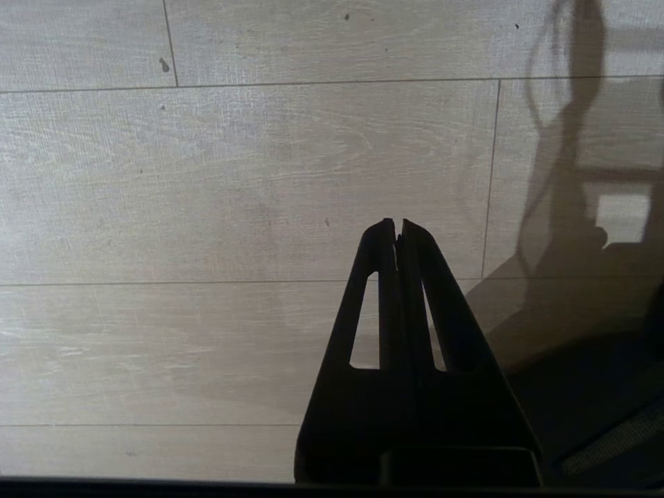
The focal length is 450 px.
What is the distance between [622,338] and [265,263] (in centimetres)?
39.6

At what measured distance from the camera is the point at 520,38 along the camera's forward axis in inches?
14.77

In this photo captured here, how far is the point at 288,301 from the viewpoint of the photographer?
48.9 centimetres

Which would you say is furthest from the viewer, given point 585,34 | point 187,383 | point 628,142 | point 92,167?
point 187,383

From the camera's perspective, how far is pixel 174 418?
22.23 inches

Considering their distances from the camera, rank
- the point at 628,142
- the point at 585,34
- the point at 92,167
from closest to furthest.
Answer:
the point at 585,34, the point at 628,142, the point at 92,167

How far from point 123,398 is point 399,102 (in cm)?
46.9

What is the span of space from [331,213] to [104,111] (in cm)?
22.9

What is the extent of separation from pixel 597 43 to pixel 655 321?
0.937 ft

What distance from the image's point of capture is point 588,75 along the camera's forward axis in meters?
0.38

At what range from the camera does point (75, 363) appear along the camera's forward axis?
542mm

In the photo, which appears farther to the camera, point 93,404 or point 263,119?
point 93,404

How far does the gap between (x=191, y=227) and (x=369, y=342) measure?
22.4cm

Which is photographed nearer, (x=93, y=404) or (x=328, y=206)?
(x=328, y=206)

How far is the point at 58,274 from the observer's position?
49.7 cm

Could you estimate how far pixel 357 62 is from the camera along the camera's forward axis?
1.289 ft

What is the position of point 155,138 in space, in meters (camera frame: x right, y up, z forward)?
(-0.164, 0.103, 0.432)

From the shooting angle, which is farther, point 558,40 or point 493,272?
point 493,272

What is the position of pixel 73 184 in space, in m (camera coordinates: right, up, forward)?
(-0.253, 0.064, 0.456)

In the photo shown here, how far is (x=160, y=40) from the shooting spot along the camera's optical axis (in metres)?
0.40

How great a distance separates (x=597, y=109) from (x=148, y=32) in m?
0.40

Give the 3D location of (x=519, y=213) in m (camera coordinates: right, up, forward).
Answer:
(0.185, 0.035, 0.433)

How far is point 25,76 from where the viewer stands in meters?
0.42
